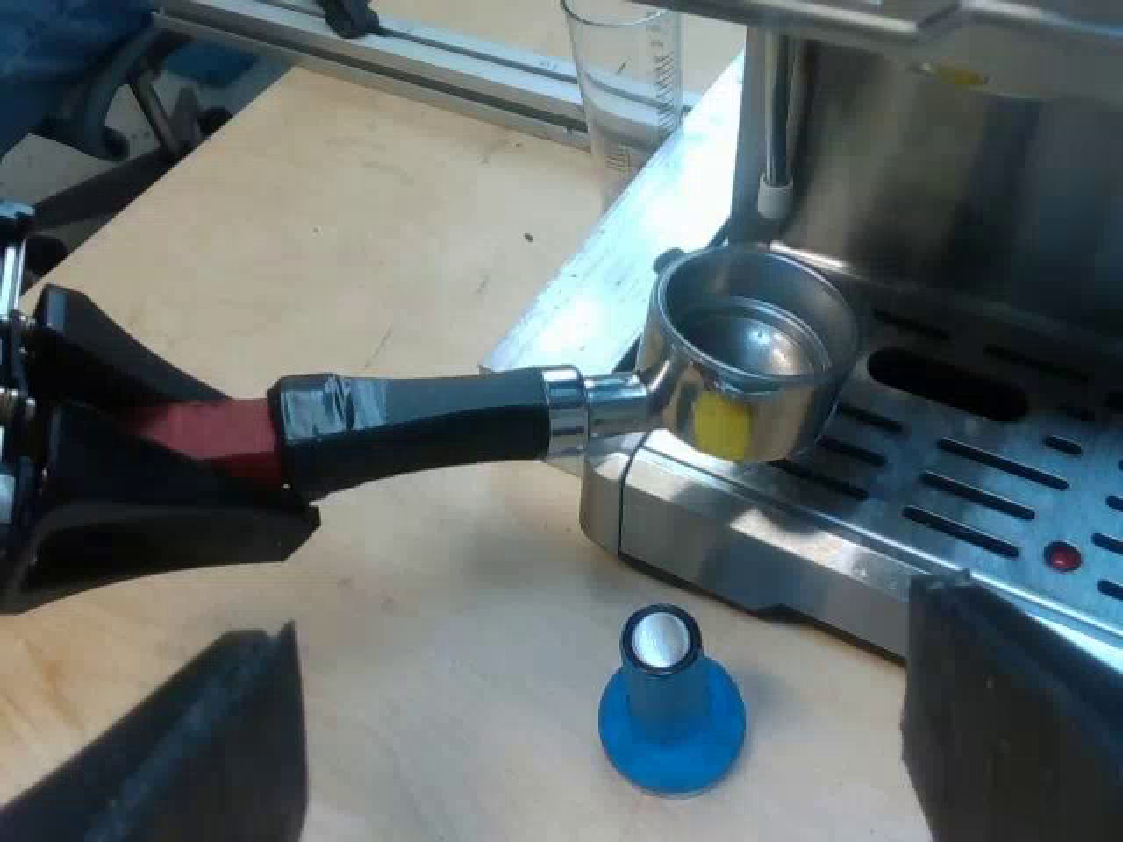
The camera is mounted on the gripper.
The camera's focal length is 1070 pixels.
Could a parallel gripper set to 0.02 meters close around the blue tamper? Write 1 for yes and 0 for no. -> 0
What's farther from the viewpoint: the blue tamper or the handle? -> The blue tamper.
